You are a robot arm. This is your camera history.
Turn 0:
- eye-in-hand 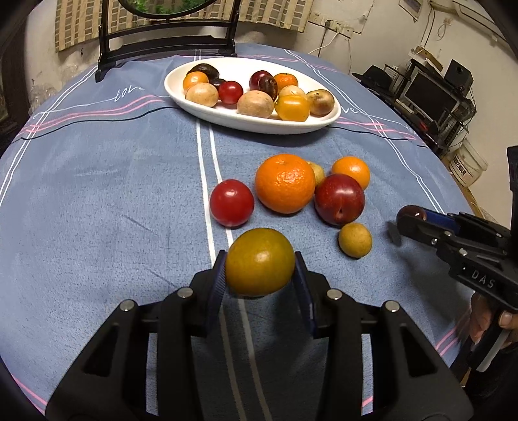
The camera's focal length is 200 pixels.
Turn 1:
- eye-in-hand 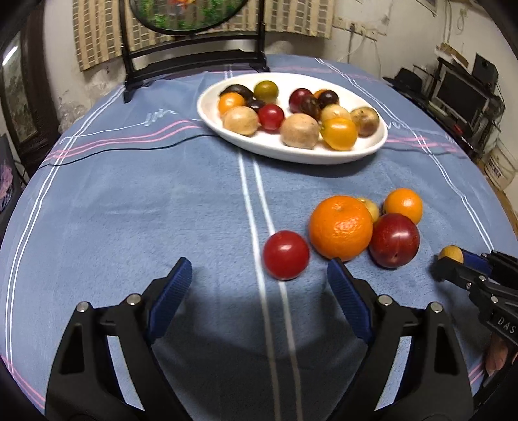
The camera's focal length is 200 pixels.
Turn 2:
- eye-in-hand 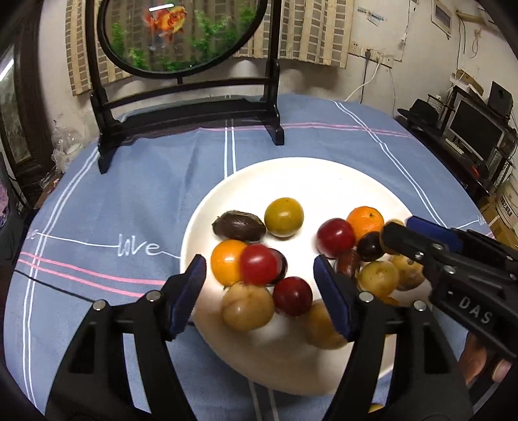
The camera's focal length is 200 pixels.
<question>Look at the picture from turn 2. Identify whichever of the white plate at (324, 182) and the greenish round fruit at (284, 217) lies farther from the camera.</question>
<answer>The white plate.</answer>
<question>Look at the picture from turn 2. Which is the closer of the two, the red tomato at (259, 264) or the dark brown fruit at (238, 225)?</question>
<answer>The red tomato.</answer>
